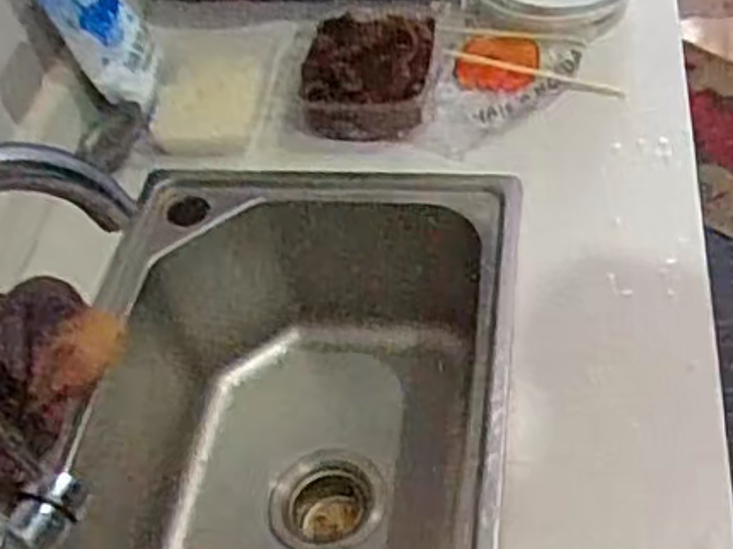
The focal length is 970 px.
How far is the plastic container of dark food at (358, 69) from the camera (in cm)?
94.6
